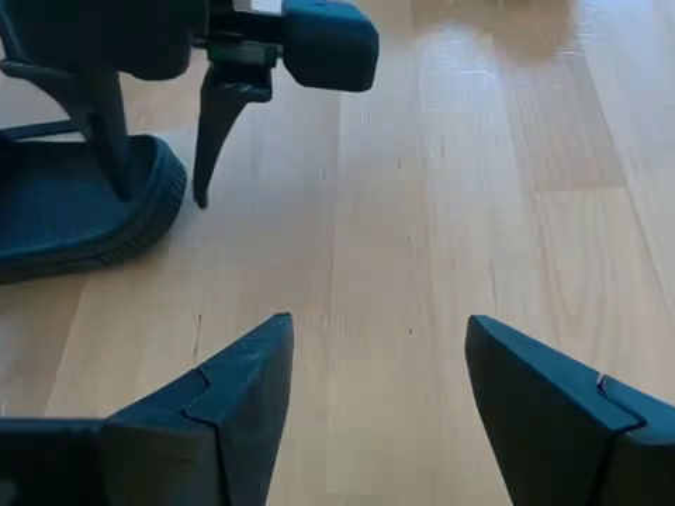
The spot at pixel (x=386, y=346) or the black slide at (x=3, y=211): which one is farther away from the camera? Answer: black slide at (x=3, y=211)
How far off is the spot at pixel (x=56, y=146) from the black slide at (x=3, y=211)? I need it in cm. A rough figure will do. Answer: 5
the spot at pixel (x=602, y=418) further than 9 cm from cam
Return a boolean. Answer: false
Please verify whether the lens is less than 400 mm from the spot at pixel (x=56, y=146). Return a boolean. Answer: true
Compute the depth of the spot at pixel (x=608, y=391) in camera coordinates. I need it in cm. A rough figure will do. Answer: 7
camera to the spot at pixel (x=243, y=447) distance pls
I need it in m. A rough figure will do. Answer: 0.07
